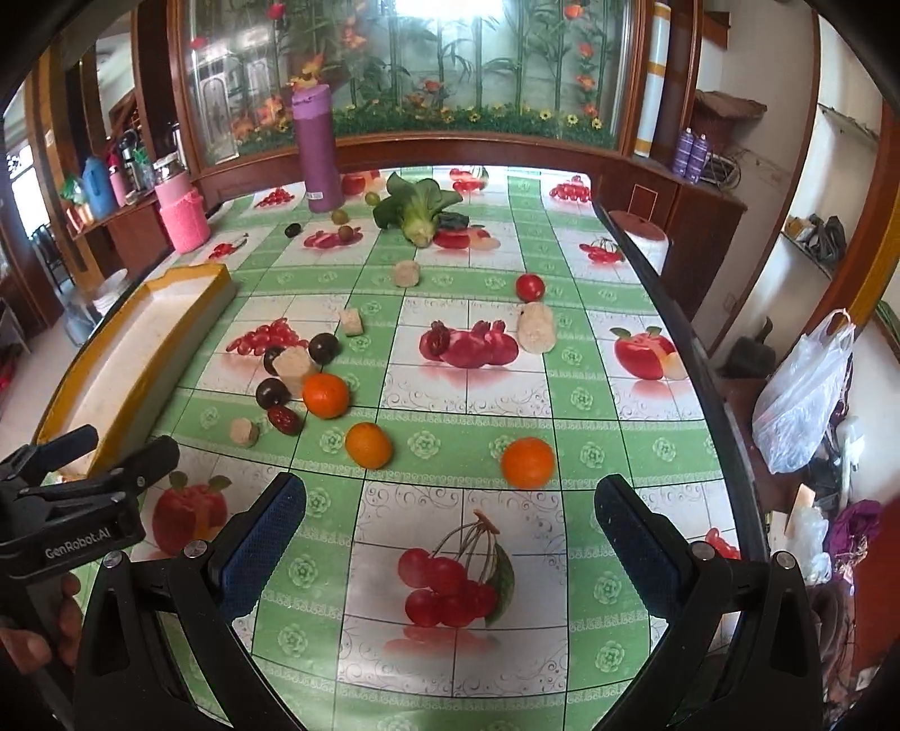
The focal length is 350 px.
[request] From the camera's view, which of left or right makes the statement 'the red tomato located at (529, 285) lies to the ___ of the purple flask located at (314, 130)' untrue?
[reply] left
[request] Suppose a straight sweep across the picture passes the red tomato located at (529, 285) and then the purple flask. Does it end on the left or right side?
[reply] left
